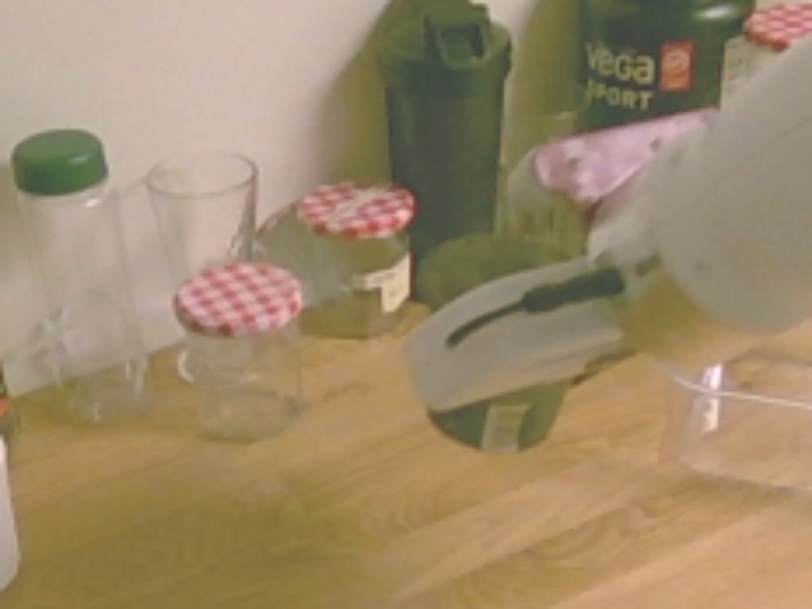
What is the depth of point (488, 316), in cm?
53.6
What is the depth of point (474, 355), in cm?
56.2
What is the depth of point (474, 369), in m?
0.56
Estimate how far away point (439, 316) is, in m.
0.57
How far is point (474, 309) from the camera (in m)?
0.56
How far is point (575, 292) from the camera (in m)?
0.54
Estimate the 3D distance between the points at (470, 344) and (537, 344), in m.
0.03
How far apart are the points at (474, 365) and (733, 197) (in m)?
0.13
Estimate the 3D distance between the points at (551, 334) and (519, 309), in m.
0.03
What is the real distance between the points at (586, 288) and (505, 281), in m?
0.03
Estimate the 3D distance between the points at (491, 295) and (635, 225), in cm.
6.2
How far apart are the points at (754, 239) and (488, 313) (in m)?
0.10
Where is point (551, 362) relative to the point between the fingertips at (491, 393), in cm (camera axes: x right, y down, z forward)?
0.9, -0.3, -14.7
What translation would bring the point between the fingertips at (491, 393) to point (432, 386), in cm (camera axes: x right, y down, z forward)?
-4.2, 0.8, -14.8
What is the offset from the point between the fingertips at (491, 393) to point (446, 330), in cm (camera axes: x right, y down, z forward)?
-3.7, -1.4, -16.6
